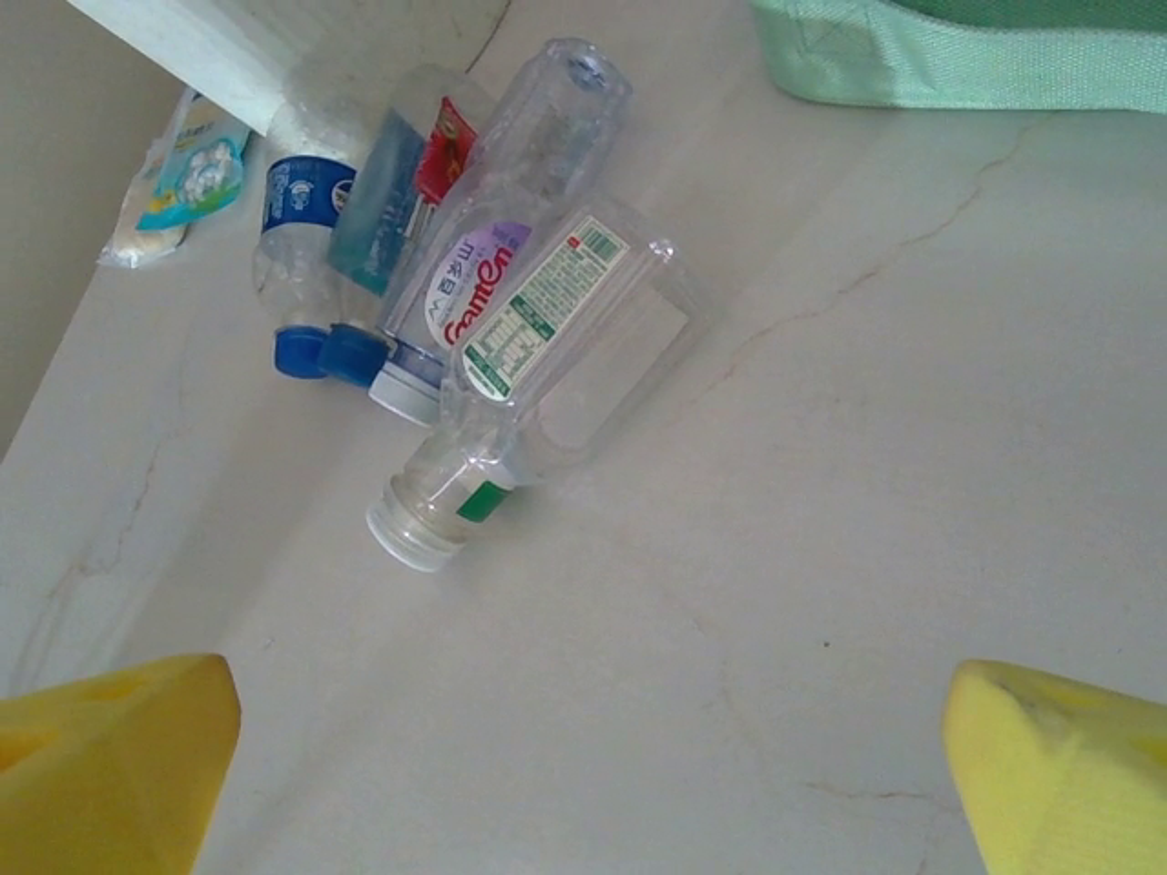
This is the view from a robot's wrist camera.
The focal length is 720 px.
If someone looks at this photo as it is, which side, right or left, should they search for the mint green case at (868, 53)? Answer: right
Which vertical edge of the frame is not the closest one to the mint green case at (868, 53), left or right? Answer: left
